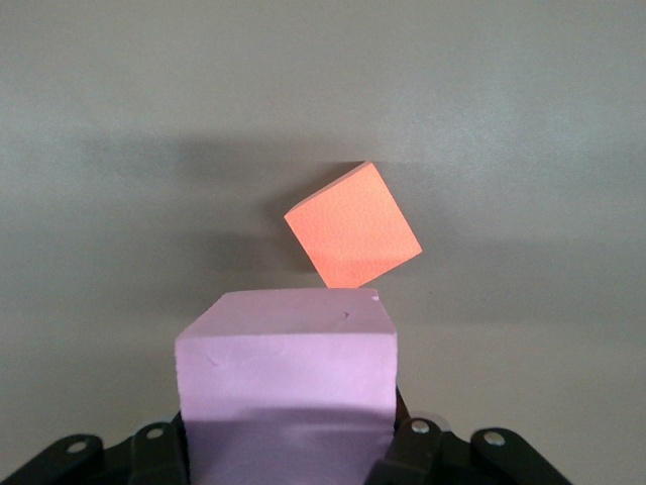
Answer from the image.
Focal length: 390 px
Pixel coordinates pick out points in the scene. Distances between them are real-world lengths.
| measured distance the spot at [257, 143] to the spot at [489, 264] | 193 mm. |
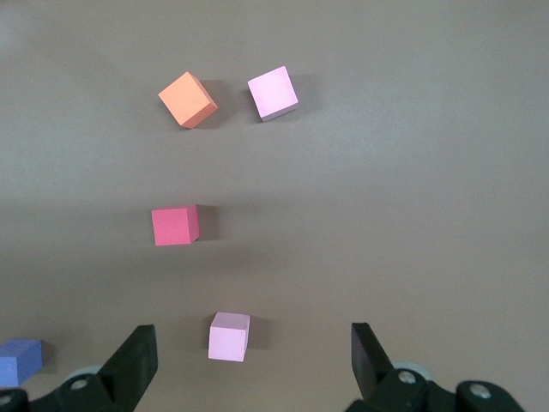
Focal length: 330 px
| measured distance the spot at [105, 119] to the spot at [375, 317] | 609 mm. |
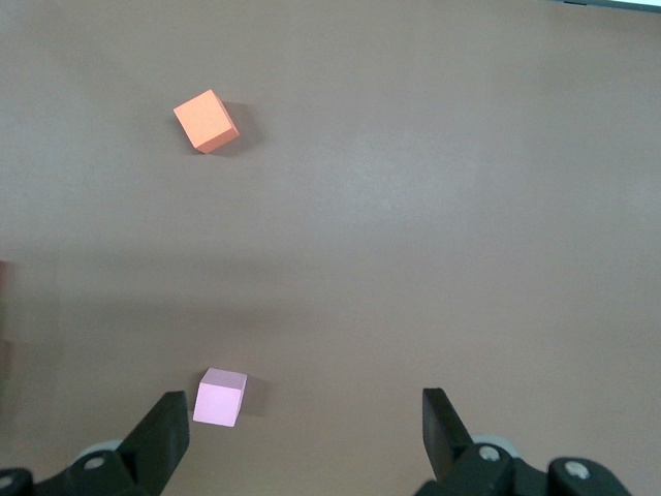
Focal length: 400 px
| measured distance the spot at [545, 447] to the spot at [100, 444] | 758 mm. |
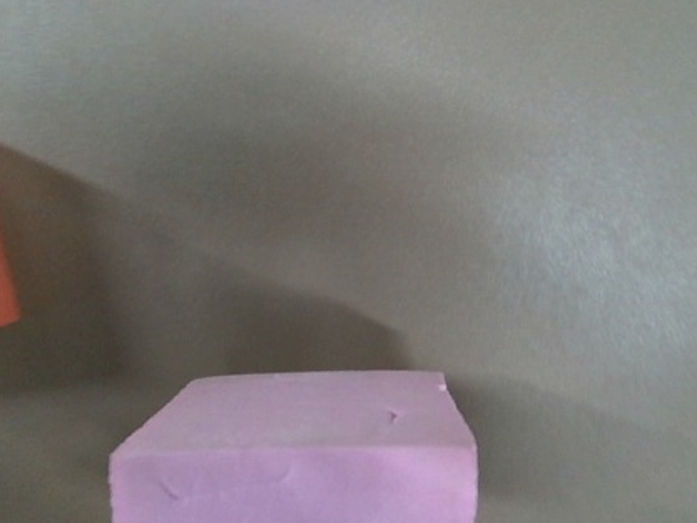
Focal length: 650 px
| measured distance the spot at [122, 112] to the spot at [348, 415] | 123 mm. |
